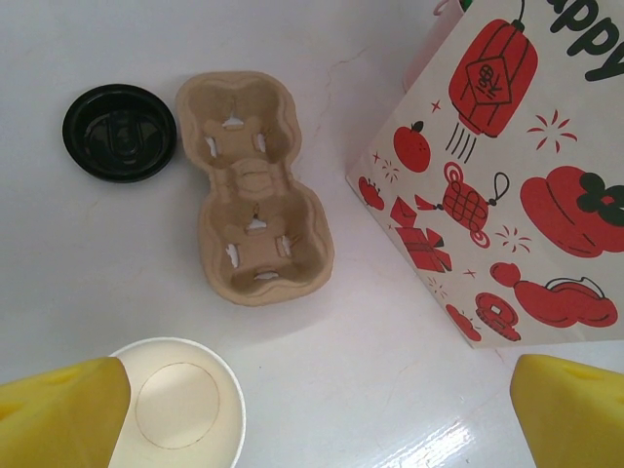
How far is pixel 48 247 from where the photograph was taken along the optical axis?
308 mm

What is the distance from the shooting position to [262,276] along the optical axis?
33.7cm

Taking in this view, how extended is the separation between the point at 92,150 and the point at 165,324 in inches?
6.48

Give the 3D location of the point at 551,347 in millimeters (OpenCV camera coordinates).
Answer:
(242, 116, 384)

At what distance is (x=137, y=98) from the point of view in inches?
13.34

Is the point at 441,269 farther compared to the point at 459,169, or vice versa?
the point at 441,269

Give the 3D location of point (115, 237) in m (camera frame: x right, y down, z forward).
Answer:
(-0.166, 0.003, 0.322)

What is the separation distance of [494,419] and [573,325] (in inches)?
5.96

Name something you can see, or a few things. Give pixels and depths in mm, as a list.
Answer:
- brown two-cup carrier (255, 184): 319 mm
- lidless cup (175, 409): 286 mm
- loose black lid (119, 133): 343 mm
- bag (507, 175): 231 mm

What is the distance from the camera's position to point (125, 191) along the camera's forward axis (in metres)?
0.336

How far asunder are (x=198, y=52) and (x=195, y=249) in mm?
214

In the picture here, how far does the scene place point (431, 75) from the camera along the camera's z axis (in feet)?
0.783

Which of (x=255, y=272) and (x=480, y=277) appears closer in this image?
(x=480, y=277)

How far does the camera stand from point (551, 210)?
217mm

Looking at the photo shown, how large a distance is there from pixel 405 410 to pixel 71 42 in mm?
465

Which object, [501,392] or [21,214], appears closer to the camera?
[21,214]

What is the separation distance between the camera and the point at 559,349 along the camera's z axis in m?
0.386

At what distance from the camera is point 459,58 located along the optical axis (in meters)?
0.217
